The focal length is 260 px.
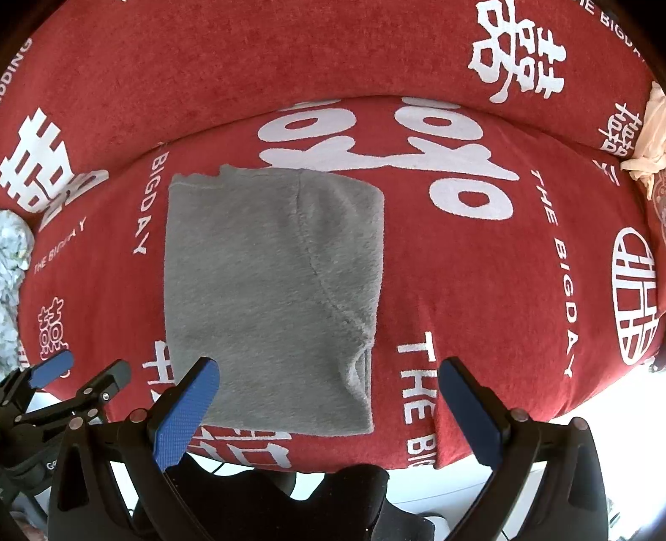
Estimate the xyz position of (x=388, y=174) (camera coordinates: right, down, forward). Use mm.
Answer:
(66, -115, 292)

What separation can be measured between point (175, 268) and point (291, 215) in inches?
4.97

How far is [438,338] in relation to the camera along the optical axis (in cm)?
24.6

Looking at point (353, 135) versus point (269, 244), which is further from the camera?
point (353, 135)

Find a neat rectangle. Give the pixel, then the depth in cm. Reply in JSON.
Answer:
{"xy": [271, 293], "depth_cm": 22.2}

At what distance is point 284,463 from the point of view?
259 mm

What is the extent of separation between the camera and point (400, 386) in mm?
243

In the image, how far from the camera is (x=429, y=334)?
0.244m

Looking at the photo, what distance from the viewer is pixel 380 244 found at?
22.9cm

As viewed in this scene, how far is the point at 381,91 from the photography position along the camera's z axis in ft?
1.000

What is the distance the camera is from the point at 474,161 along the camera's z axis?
294mm

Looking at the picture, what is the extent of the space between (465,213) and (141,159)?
527 millimetres

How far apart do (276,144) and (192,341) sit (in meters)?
0.263

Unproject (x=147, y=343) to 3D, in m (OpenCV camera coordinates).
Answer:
(-0.245, 0.093, 0.271)

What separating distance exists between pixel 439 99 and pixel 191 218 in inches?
14.94

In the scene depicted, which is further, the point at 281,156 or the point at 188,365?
the point at 281,156

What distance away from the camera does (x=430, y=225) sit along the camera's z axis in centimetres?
27.4
